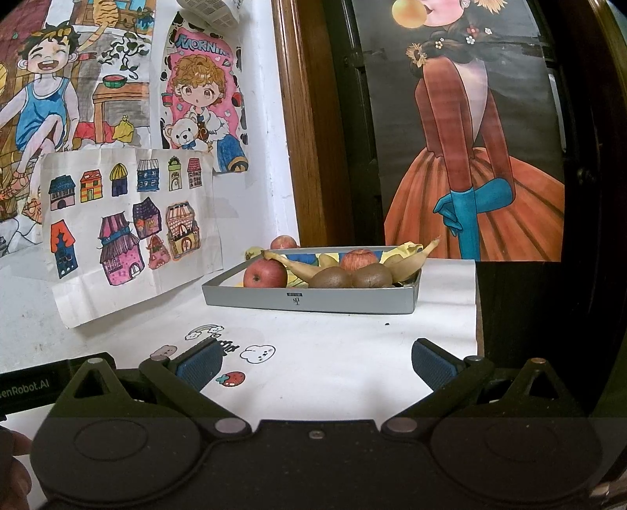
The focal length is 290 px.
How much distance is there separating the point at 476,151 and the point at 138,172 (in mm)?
841

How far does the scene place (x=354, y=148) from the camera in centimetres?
85.7

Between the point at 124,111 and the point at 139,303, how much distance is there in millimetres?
336

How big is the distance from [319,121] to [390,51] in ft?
1.173

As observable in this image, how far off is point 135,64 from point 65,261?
370 millimetres

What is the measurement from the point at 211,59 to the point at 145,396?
715 mm

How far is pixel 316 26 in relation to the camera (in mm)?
668

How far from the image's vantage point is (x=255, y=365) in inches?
11.94

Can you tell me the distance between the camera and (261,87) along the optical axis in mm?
687

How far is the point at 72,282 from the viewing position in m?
0.321

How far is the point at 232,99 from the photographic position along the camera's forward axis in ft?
1.983

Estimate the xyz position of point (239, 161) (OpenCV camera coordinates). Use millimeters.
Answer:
(-184, -262, 655)

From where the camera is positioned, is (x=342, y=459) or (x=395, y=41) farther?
(x=395, y=41)

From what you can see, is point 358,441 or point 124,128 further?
point 124,128

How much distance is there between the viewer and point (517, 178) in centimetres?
68.2

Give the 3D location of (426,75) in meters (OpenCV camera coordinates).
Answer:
(0.331, -0.581, 0.690)

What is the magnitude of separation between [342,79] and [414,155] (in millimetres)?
338

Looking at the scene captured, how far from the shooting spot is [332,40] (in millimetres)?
751

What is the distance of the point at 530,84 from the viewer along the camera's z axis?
561mm

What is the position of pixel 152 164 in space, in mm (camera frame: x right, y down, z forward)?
(-292, -189, 441)

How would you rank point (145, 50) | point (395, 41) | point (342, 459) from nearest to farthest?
point (342, 459), point (145, 50), point (395, 41)

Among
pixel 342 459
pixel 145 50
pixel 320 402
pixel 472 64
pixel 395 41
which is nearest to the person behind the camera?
pixel 342 459

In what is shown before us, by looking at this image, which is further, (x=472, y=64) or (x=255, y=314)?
(x=472, y=64)
